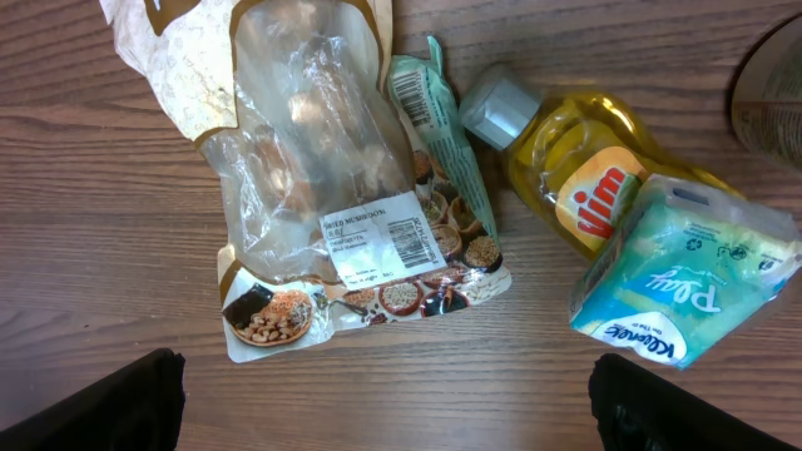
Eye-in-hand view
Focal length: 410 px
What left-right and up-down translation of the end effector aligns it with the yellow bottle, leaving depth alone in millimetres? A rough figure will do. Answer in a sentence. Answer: In the plane at right angles to the fingers, the tool must move to align with the yellow bottle by 75 millimetres to the right and 28 millimetres up.
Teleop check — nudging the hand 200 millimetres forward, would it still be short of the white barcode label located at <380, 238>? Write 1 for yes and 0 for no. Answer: 0
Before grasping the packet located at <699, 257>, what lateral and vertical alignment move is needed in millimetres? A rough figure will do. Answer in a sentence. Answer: Depth aside, aligning with the packet located at <699, 257> needs a move of 106 millimetres to the right and 2 millimetres up.
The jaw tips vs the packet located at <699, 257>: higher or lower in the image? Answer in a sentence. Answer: In the image, the jaw tips appear lower than the packet located at <699, 257>.
